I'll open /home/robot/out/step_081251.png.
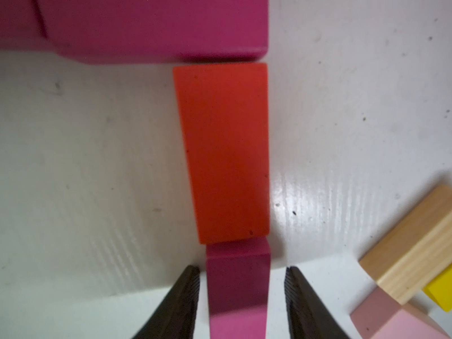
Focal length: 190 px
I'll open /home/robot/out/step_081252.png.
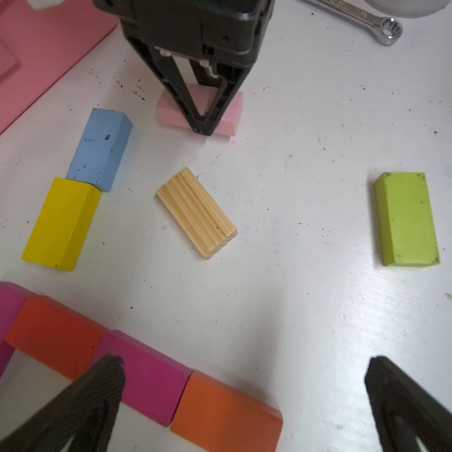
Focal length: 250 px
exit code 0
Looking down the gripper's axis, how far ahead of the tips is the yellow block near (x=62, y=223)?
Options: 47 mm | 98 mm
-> 98 mm
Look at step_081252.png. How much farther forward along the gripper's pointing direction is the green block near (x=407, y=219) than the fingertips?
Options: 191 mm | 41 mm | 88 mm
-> 88 mm
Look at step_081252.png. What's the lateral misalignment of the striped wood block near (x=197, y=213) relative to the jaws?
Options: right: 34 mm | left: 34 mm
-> left: 34 mm
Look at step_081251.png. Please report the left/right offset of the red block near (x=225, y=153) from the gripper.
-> Left: 6 mm.
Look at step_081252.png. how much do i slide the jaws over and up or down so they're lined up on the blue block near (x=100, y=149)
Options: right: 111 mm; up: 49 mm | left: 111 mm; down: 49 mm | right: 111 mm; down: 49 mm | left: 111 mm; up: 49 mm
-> left: 111 mm; up: 49 mm
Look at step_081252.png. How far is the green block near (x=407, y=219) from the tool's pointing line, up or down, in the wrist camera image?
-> Up: 15 mm.
